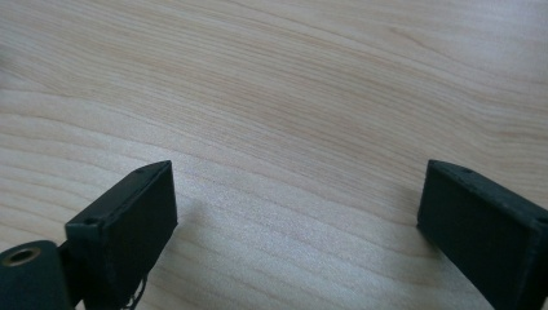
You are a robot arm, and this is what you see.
How far off is the surface at column 303, row 206 from whoever took this picture? Answer in a sentence. Answer: The surface at column 303, row 206 has a depth from the camera of 10.4 centimetres.
Where along the depth axis is the surface at column 169, row 101, counting from the camera? Answer in a sentence. Answer: The surface at column 169, row 101 has a depth from the camera of 12.9 centimetres.
Which object has the greater depth, the surface at column 295, row 98 or the surface at column 326, row 17? Answer in a sentence. Answer: Measured from the camera, the farther of the surface at column 295, row 98 and the surface at column 326, row 17 is the surface at column 326, row 17.
Along the viewing direction, how far away is the surface at column 445, row 151? Answer in a sentence. Answer: In this image, the depth of the surface at column 445, row 151 is roughly 11.1 centimetres.
Could you estimate how far the surface at column 123, row 286 is from the camera? Answer in a sentence. Answer: By my estimate, the surface at column 123, row 286 is 6.1 centimetres from the camera.
Estimate the distance from the camera to the surface at column 260, row 255. Answer in a sentence. Answer: Measured from the camera, the surface at column 260, row 255 is 9.7 centimetres away.
Based on this photo, what's the distance between the surface at column 169, row 101 and the surface at column 326, row 17? Answer in a sentence. Answer: distance from the surface at column 169, row 101 to the surface at column 326, row 17 is roughly 9.3 centimetres
how far away is the surface at column 303, row 206 from the surface at column 260, row 255
Answer in a sentence. Answer: Measured in 3D, the distance from the surface at column 260, row 255 to the surface at column 303, row 206 is 2.3 centimetres.
